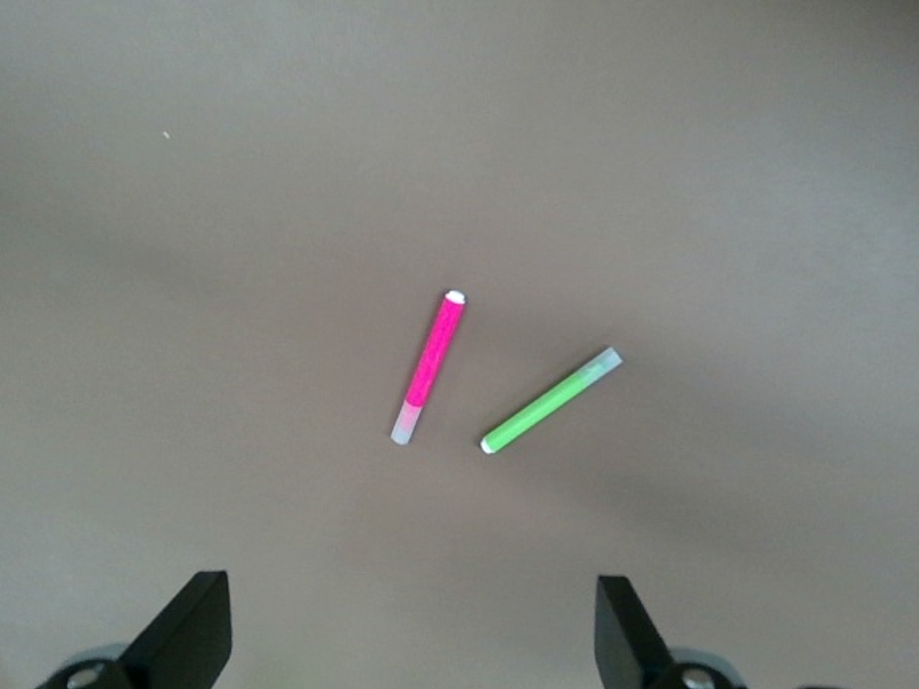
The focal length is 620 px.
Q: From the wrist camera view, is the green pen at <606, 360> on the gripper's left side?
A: No
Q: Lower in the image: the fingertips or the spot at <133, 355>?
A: The fingertips are lower in the image.
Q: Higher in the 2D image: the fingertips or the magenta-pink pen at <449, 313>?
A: The magenta-pink pen at <449, 313> is higher in the 2D image.
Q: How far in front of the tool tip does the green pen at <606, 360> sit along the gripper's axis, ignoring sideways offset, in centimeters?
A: The green pen at <606, 360> is 32.5cm ahead.
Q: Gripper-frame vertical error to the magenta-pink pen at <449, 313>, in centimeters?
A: The gripper should go 6.1cm up.
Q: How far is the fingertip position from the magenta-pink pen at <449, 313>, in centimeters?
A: About 31.9cm from the magenta-pink pen at <449, 313>.
